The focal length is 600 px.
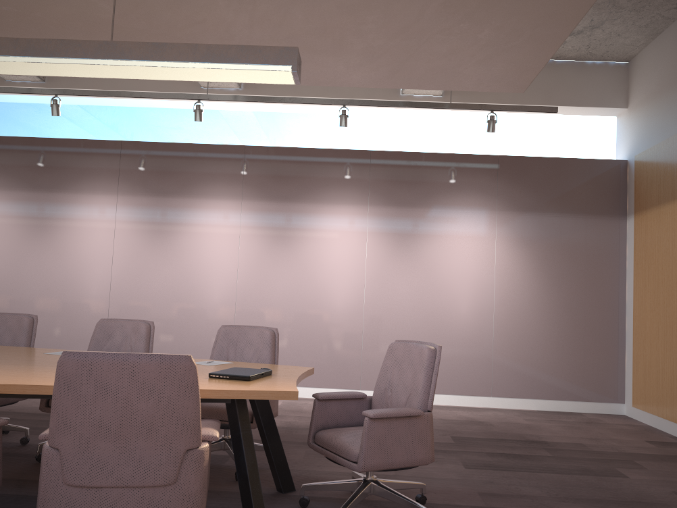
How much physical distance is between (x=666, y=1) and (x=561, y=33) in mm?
2600

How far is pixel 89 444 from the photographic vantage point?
83.2 inches

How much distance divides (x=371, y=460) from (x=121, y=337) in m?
2.42

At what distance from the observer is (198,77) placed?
11.2 ft

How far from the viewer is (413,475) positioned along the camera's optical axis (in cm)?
410

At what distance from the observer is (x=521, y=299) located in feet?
23.5

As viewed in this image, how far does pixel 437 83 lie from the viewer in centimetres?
521

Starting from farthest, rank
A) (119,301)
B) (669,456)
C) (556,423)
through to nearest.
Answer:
(119,301) > (556,423) > (669,456)

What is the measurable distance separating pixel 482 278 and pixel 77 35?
4959 mm

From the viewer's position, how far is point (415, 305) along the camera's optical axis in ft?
23.6

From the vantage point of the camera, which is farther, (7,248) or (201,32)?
(7,248)

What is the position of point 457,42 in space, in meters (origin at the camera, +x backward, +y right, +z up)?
(-4.38, 0.87, 1.55)

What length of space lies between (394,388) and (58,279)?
17.8 feet

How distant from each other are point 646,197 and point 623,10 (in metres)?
2.02

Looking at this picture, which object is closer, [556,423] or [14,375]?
[14,375]

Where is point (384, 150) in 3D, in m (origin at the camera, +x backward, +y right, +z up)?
(-7.70, 0.59, 1.33)

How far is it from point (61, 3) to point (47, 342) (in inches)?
181

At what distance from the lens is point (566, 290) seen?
7.16m

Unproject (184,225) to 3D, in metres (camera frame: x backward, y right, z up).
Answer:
(-7.37, -1.90, 0.35)

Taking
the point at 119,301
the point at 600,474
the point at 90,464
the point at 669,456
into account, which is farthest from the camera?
the point at 119,301

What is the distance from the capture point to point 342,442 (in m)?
3.18

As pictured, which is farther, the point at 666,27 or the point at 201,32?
the point at 666,27

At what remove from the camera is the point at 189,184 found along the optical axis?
741 centimetres
